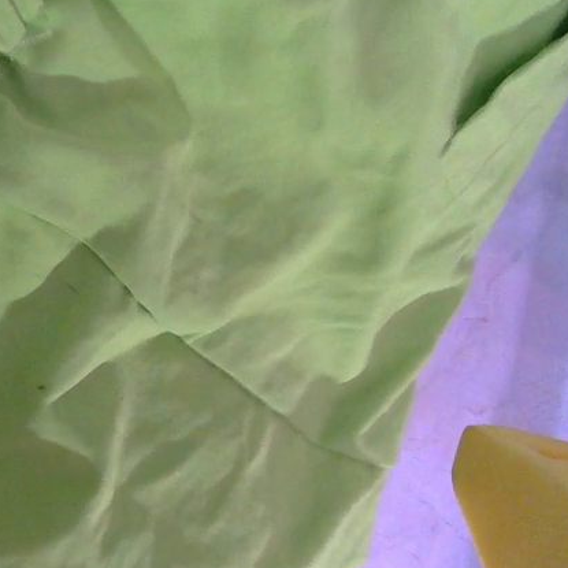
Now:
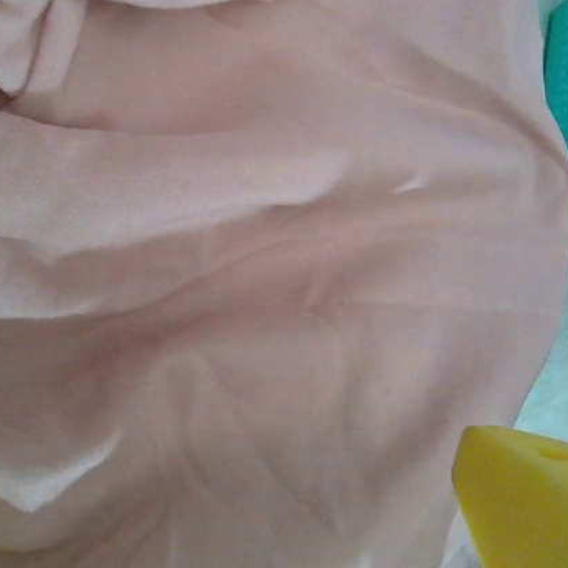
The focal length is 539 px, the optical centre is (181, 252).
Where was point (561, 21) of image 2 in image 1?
out of view
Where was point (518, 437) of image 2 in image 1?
on the gripper
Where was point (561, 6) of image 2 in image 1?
out of view
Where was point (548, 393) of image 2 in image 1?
out of view
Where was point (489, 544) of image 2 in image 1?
on the gripper
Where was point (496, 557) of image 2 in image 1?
on the gripper
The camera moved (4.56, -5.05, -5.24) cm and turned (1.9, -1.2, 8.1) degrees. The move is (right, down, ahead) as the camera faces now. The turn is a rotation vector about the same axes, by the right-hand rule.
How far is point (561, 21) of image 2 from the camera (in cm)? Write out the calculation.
In image 1: out of view, so can't triangulate
Depth by eye ≈ 42.5 cm
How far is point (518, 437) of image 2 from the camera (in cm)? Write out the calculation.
In image 1: it moves with the camera, so can't triangulate
Depth by eye ≈ 8.3 cm
